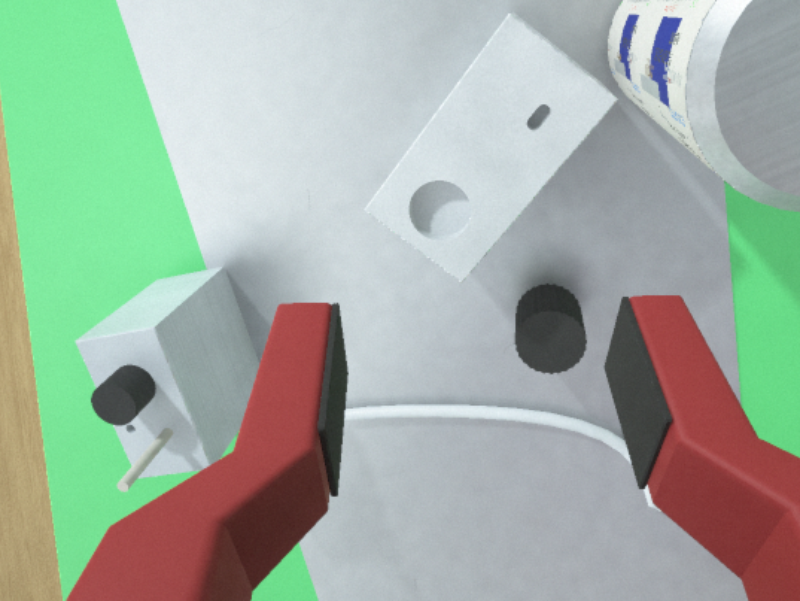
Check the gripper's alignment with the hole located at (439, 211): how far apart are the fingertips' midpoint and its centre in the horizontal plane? 0.023 metres
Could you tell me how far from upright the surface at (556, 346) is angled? 90 degrees
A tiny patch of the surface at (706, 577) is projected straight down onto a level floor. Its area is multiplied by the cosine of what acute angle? 0 degrees
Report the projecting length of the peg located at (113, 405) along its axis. 0.014 metres
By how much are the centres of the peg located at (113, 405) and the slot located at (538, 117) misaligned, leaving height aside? 0.181 metres
